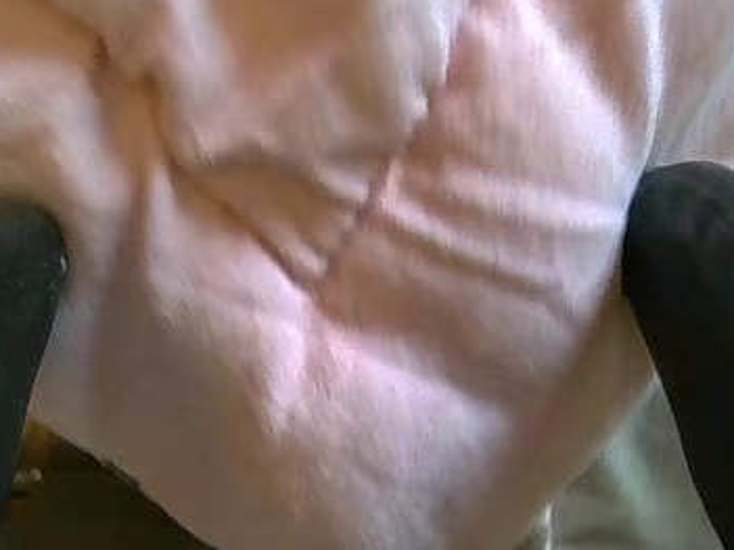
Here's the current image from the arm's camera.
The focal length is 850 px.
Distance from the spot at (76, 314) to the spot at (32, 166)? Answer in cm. 1.8 cm.
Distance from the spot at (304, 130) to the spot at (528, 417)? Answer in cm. 4.3 cm.
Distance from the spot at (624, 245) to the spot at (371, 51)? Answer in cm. 3.7 cm.
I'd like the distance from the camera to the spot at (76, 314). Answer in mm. 98 mm.
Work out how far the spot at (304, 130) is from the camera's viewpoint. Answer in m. 0.086 m.
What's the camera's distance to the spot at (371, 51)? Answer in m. 0.083 m.
